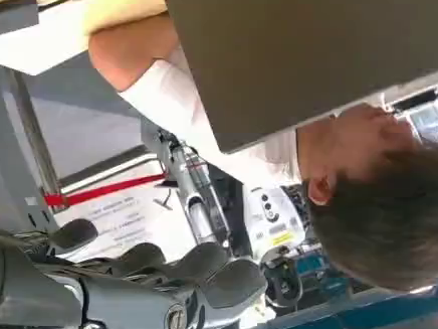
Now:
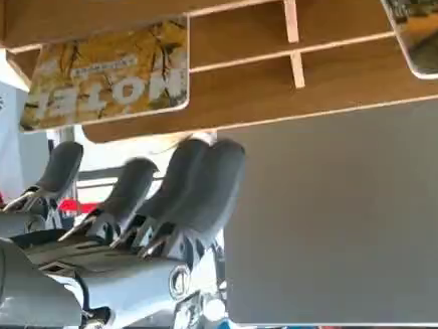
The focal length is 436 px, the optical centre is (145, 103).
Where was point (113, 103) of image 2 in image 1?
moved
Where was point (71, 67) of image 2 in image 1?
moved
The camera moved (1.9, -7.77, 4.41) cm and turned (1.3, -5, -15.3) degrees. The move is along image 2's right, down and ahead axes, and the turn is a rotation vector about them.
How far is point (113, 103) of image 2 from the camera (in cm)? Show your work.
Same point in image 1: it moved, so can't triangulate
Estimated depth: about 13.2 cm
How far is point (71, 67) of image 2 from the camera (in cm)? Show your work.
Same point in image 1: it moved, so can't triangulate
Estimated depth: about 14.9 cm
